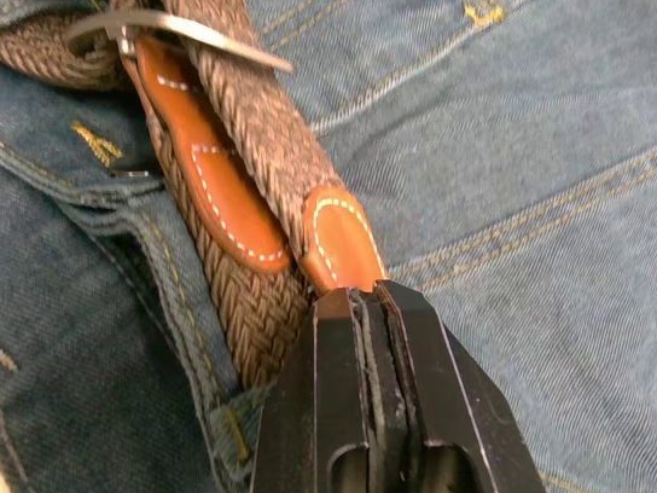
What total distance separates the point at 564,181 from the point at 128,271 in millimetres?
131

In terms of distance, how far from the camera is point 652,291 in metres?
0.14

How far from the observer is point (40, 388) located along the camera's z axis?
11.2 centimetres

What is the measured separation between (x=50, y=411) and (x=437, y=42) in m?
0.15

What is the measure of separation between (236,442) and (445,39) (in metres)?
0.14

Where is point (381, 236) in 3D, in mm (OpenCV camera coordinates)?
(15, -3, 133)

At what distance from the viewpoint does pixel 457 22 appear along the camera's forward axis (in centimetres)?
15.9

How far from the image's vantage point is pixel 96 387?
115 mm

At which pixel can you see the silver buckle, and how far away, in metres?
[201,32], 0.093 metres

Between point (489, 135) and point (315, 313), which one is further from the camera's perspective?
point (489, 135)

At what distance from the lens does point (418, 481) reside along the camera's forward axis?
0.06 metres

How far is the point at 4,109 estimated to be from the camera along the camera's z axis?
0.403ft

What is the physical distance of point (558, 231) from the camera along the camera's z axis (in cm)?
14.1

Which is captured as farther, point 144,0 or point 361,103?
point 361,103

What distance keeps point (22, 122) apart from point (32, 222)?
26 mm

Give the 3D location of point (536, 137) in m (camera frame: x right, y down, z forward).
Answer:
(0.067, -0.035, 0.151)

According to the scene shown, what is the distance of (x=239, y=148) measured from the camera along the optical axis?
0.317 ft

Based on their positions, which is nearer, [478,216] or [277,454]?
[277,454]
